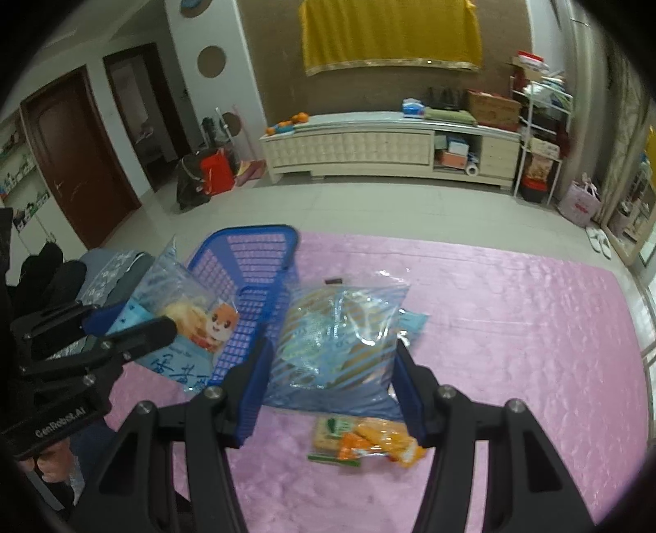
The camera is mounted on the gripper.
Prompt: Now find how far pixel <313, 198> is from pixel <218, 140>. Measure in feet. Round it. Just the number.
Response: 4

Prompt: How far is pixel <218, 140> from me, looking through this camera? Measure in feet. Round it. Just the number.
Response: 6

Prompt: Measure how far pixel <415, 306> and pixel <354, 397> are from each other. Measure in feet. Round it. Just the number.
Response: 1

